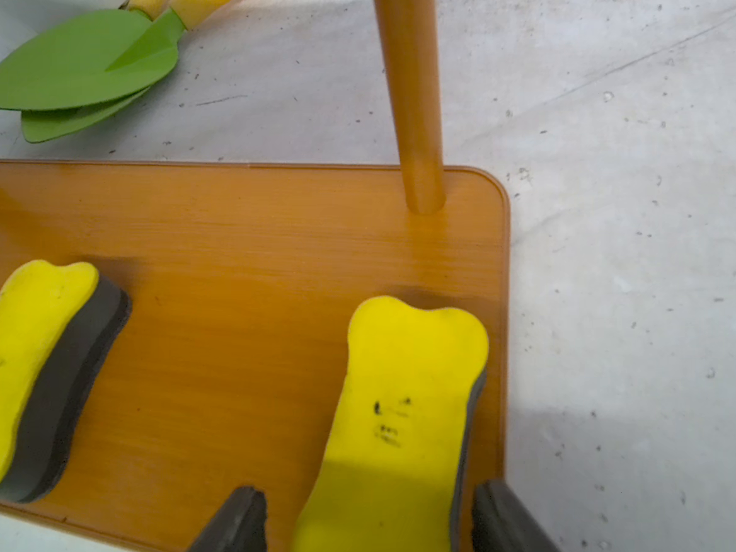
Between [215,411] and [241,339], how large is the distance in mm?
23

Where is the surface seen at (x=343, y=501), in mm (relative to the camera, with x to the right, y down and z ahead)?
(-6, 49, 101)

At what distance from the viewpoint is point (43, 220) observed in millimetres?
194

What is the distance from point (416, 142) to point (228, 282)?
8.5 centimetres

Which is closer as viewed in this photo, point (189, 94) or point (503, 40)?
point (503, 40)

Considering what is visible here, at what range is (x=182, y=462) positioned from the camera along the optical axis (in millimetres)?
133

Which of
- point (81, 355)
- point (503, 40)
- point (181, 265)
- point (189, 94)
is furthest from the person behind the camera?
point (189, 94)

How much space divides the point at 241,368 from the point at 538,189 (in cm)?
12.8

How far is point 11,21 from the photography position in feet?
0.843

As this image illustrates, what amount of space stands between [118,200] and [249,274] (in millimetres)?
82

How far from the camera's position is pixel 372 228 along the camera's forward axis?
6.34 inches

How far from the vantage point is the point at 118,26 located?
0.826ft

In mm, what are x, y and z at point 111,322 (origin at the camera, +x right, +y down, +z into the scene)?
(-93, 16, 153)

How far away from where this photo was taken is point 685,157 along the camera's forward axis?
16.3cm

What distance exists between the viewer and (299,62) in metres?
0.230

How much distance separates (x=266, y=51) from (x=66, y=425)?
19.8 cm

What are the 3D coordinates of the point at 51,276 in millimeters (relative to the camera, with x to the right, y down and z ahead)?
(-111, 0, 148)

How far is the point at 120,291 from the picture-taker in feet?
0.521

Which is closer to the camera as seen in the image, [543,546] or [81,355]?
[543,546]

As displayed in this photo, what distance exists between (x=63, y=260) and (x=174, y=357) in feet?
0.250

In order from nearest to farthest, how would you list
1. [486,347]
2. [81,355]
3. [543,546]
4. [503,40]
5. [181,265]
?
1. [543,546]
2. [486,347]
3. [81,355]
4. [181,265]
5. [503,40]

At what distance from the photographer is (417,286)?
0.480 ft

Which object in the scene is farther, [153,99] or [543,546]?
[153,99]
